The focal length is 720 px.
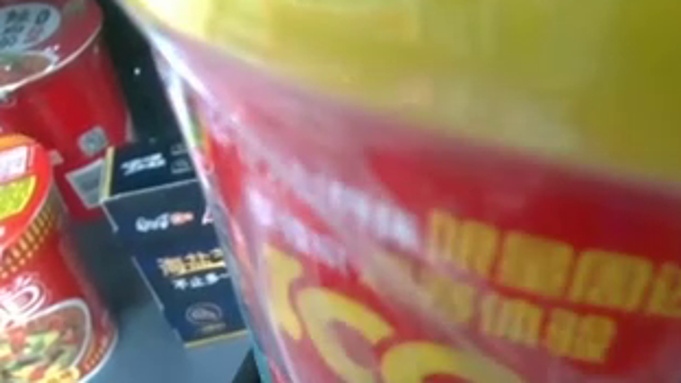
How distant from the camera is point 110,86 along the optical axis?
1.358 feet

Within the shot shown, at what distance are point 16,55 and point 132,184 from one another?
130mm

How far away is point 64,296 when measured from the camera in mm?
328

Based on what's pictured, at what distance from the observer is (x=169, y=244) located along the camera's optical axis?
1.035 ft

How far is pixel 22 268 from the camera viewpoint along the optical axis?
0.301 meters

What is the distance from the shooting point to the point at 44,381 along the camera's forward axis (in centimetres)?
34.8

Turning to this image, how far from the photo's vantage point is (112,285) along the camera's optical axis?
403 mm

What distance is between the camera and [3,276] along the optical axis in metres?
0.296

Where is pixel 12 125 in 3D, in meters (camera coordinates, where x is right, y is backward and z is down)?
(-0.158, -0.381, -0.030)

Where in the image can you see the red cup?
(524, 325)

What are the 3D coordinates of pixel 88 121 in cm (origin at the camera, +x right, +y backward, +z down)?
(-12.9, -40.2, -3.5)

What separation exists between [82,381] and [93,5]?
0.642 ft

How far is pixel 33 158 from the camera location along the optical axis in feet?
1.054
